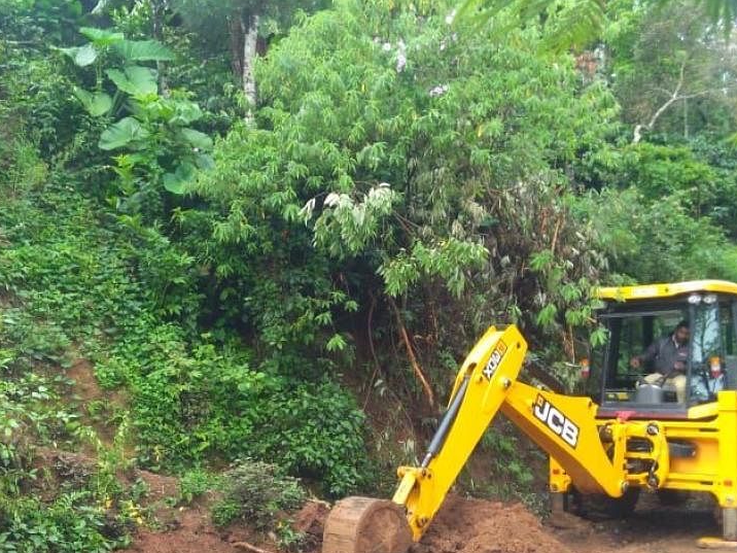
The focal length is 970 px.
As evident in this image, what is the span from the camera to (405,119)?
10008 mm

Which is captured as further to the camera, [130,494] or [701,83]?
[701,83]

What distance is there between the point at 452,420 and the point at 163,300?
168 inches

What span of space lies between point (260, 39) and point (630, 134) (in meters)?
10.3

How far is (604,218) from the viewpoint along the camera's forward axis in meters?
13.0

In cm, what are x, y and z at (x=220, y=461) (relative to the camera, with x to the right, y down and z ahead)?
(-140, 175, 906)

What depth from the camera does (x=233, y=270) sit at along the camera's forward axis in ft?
34.9

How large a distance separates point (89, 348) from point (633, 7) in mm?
6661

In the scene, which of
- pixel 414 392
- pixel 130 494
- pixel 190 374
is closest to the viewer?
pixel 130 494

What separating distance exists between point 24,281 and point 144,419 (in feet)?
7.90

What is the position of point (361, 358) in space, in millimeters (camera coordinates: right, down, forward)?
(-82, 969, 11422)

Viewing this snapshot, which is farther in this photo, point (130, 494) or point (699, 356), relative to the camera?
point (699, 356)

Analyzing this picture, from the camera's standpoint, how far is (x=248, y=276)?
10.8 meters

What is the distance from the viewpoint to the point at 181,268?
10629mm

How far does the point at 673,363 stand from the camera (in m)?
10.6

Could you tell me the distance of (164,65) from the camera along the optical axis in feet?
48.0

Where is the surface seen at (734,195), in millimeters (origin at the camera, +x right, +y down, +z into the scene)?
(8431, -1847, 23407)

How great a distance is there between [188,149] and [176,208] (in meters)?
0.96

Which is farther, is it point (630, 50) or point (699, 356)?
point (630, 50)

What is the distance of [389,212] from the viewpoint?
982 centimetres

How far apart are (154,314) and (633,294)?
514cm

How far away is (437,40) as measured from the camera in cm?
1033

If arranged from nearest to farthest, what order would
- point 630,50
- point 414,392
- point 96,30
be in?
point 414,392 → point 96,30 → point 630,50
